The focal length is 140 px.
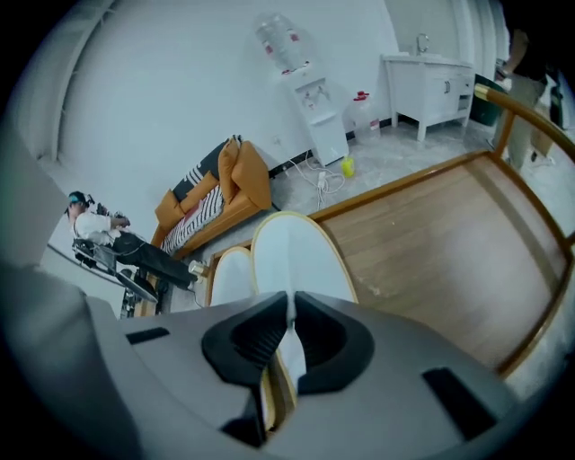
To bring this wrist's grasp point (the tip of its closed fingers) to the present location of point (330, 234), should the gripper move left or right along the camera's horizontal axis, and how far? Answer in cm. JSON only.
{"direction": "right", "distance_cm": 6.3}

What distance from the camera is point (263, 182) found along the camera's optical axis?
1122 mm

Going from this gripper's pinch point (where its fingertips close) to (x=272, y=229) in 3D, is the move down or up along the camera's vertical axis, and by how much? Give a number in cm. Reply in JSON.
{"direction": "up", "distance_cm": 5.0}

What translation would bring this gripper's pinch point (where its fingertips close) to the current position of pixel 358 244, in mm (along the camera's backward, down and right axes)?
(-62, -29, 96)

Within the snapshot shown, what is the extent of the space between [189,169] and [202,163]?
230 mm

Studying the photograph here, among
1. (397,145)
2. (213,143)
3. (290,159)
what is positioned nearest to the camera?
(397,145)

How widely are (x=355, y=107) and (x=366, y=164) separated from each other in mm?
556

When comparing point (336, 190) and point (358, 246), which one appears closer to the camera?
point (358, 246)

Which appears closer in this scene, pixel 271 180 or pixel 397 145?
pixel 397 145

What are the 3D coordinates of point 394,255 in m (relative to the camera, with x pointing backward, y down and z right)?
(-0.141, 0.035, 0.128)

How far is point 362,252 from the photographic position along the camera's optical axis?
0.161 meters

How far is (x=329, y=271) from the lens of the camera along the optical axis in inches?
5.50

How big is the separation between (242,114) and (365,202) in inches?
54.78

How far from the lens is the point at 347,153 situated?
1.164 metres

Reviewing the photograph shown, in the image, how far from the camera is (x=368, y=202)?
18.5 cm

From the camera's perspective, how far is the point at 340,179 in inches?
43.06

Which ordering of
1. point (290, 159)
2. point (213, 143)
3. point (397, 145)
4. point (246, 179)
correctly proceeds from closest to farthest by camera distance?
point (246, 179) → point (397, 145) → point (213, 143) → point (290, 159)

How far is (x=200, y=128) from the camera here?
972 millimetres

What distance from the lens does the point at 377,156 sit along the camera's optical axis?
1024 millimetres

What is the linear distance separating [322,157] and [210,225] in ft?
3.919

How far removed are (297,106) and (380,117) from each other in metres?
1.003

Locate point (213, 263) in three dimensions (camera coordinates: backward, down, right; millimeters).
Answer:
(-241, 73, -155)

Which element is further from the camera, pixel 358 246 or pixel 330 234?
pixel 330 234

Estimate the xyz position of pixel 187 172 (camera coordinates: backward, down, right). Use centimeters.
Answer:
(-128.7, -63.5, -121.8)

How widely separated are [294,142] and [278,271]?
1.480 meters

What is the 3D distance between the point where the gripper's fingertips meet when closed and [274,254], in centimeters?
5.5

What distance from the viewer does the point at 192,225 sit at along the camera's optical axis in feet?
3.711
